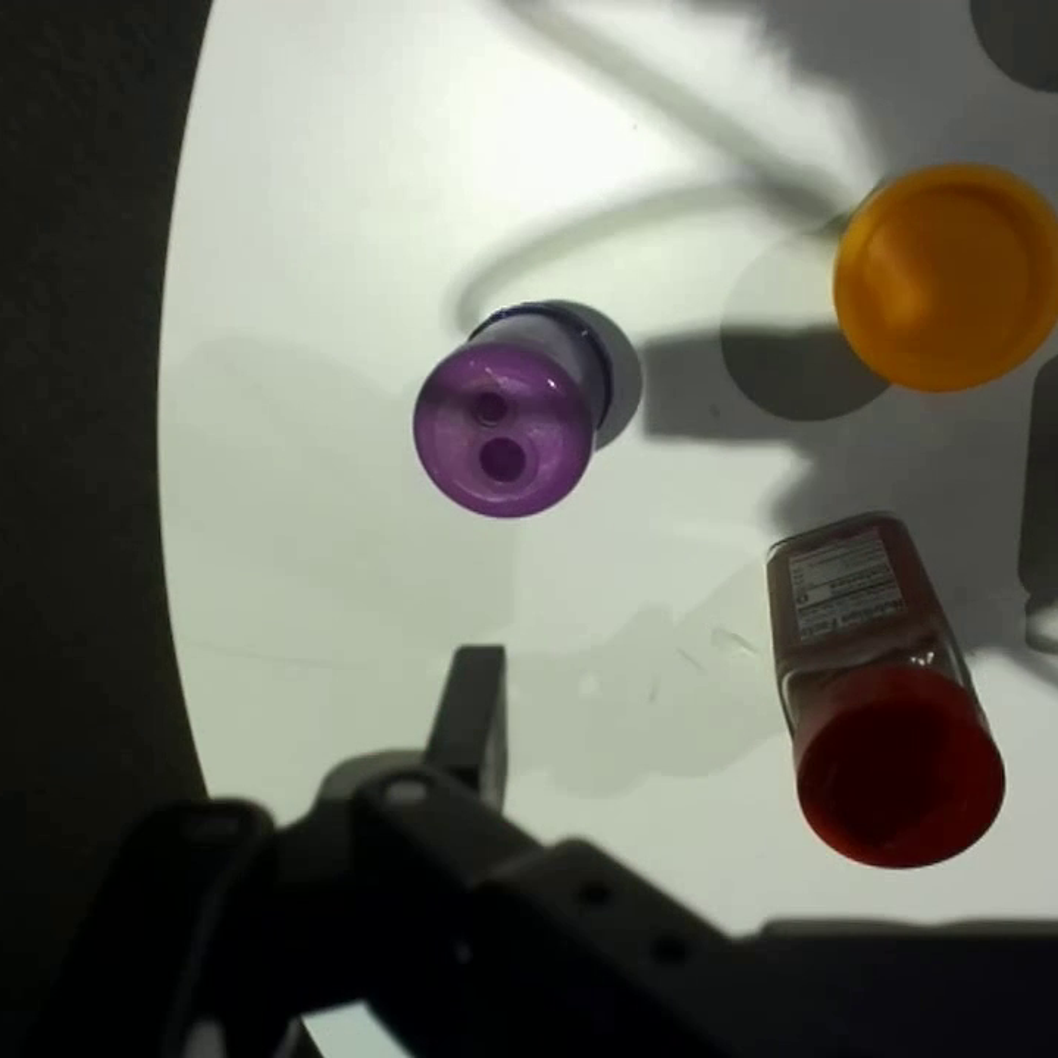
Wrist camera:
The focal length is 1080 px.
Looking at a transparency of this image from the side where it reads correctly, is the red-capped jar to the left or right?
right
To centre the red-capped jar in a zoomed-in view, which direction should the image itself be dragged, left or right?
left
